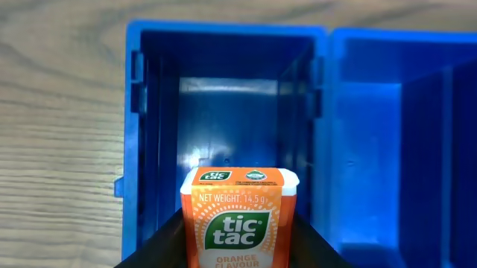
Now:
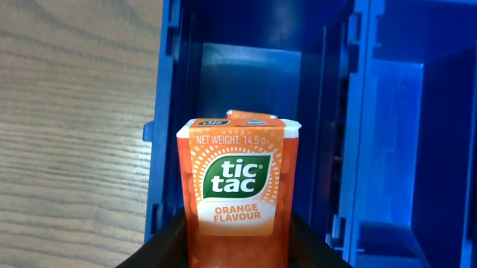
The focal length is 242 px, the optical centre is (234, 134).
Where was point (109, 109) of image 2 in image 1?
[90, 149]
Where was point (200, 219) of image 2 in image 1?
moved
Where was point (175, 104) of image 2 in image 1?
[144, 160]
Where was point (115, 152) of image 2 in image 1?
[99, 190]
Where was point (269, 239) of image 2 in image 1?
moved
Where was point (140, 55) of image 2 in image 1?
[117, 93]
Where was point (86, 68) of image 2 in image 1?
[65, 109]
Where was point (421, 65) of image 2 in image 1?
[396, 85]
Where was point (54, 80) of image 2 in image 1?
[34, 123]
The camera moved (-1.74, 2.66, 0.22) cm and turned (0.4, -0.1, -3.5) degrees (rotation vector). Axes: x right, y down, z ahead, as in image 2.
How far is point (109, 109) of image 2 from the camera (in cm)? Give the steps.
Same point in image 1: (90, 149)
Lens distortion: small
Corrected for the turn = (90, 149) rotated by (-0.4, 0.1, 3.5) degrees = (90, 142)
Shift in y = 142 − 109 = 33 px
Pixels from centre = 142 − 134 = 8 px
Depth = (focal length × move down − pixels from centre × move ahead) / shift = (242 × 2.66 − 8 × 0.22) / 33 = (643.72 − 1.76) / 33 = 641.96 / 33 = 19.5 cm
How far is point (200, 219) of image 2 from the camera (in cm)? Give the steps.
Same point in image 1: it moved, so can't triangulate
Estimated depth ≈ 7.8 cm
